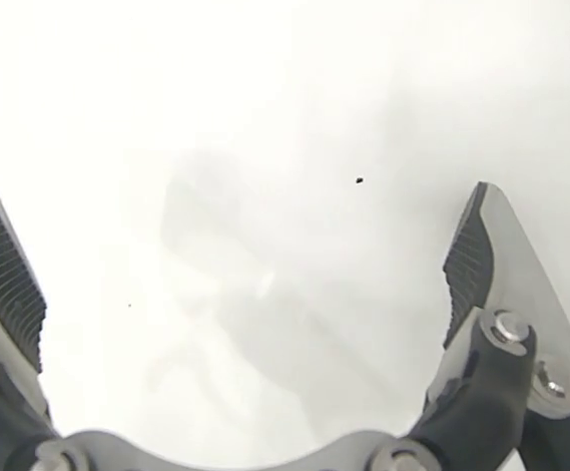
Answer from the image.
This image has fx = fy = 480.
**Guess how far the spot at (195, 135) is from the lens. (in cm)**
16

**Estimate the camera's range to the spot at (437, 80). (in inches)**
5

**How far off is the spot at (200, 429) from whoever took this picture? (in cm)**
18

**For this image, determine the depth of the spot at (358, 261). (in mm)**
148

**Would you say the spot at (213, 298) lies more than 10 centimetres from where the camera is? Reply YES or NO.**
YES

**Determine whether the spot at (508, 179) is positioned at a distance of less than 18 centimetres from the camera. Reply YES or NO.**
YES

